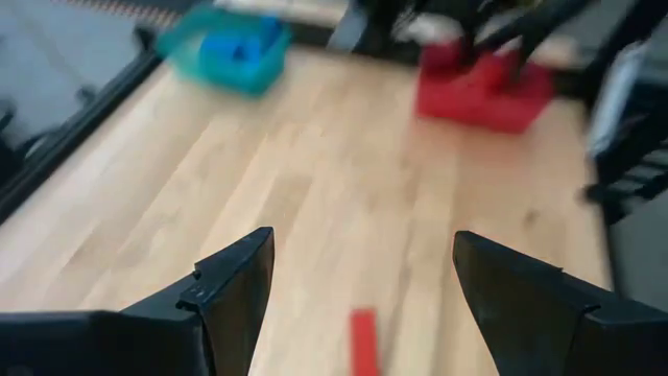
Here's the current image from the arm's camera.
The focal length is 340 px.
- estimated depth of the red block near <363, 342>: 13.9 inches
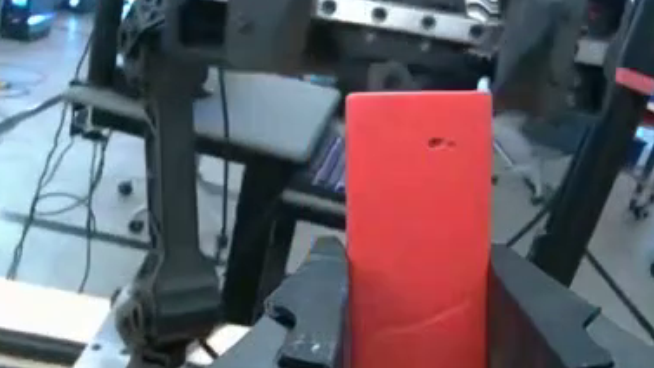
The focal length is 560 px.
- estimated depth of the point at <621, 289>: 124.4 inches
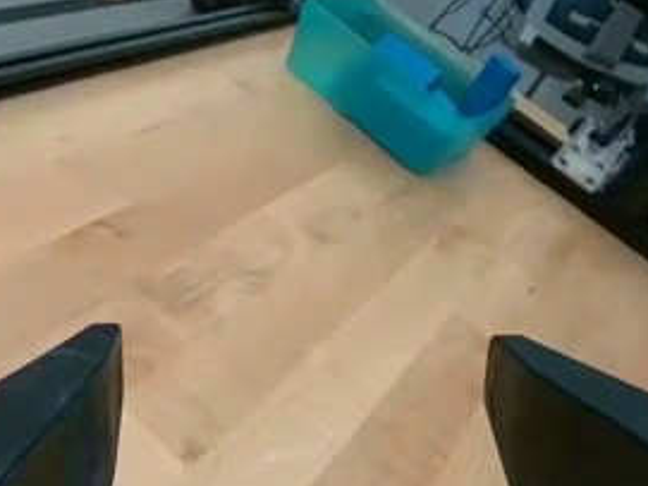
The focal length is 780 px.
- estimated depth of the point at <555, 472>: 3.7 inches
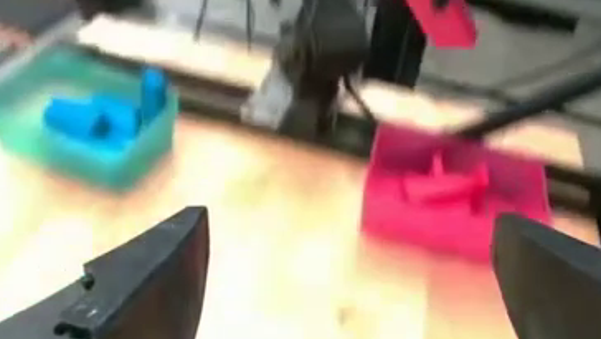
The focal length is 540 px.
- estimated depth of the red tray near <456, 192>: 22.6 inches
